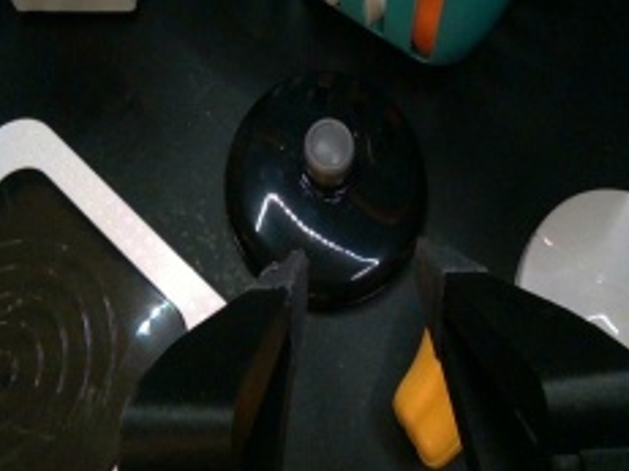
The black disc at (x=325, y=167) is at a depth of 22.3 centimeters.
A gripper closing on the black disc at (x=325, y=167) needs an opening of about 11.0 centimeters.
